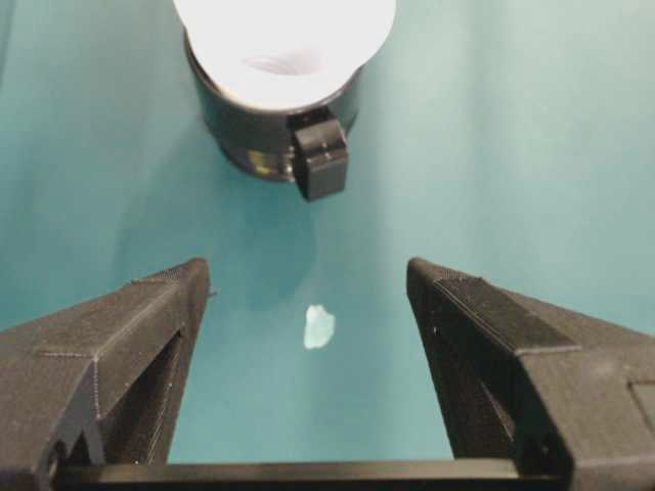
In the real scene, the point at column 189, row 276 and the point at column 322, row 119 are separated by 11 cm, point to point.
The image puts the point at column 239, row 396 at a depth of 26 cm.
Of the point at column 644, row 75 and the point at column 189, row 276, the one with the larger depth is the point at column 644, row 75.
Measured in 3D, the distance from the point at column 239, row 396 to the point at column 527, row 256 is 14 cm.
The camera sees the point at column 565, row 43 at a depth of 33 cm.
